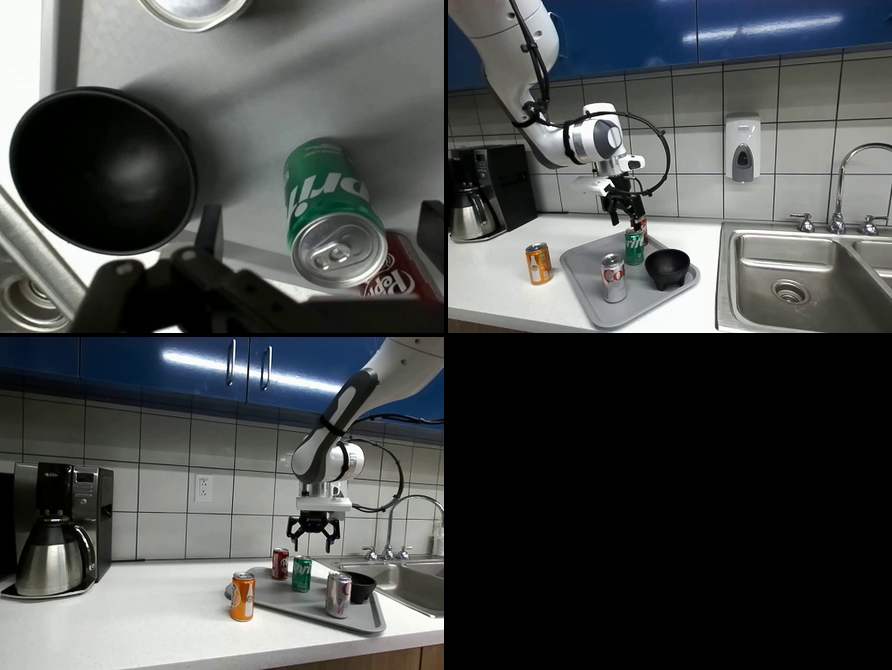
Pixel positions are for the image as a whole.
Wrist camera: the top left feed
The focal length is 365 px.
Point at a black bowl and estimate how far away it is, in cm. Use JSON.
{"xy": [101, 170], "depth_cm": 28.3}
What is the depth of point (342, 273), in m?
0.214
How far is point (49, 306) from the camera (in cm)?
59.5
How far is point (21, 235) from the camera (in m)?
0.342
